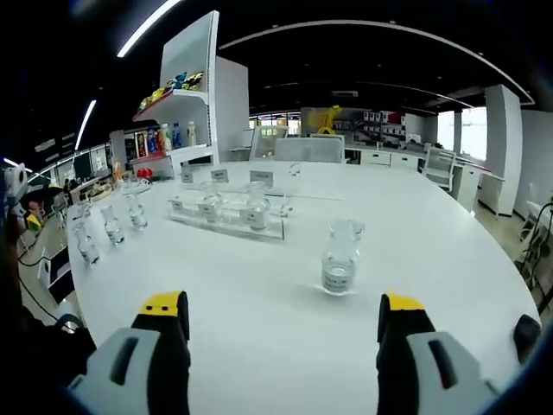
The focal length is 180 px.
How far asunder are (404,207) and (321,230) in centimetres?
27.4

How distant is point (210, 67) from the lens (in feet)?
2.991

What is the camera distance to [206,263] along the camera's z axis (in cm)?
26.7

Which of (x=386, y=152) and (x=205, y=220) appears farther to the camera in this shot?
(x=386, y=152)

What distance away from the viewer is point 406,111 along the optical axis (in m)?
3.952

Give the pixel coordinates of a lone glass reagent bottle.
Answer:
(339, 257)

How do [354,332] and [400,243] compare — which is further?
[400,243]

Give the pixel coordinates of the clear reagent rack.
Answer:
(226, 215)

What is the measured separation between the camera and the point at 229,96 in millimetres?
2775

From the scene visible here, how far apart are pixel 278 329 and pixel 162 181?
3.582 ft

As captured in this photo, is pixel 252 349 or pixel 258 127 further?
pixel 258 127

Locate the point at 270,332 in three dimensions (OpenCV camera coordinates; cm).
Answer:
(-1.3, 12.9, 15.9)

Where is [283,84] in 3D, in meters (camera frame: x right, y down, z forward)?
(0.001, -3.560, 4.363)

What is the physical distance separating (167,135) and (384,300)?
3.968 feet

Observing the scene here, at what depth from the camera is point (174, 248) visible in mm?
301

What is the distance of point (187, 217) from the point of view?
0.403 metres

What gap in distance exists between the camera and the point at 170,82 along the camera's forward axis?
0.767m

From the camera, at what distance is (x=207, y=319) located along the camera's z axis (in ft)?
0.554

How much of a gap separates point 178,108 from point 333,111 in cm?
200.3

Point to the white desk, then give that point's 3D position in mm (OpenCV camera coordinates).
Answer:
(432, 259), at (254, 88, 226)
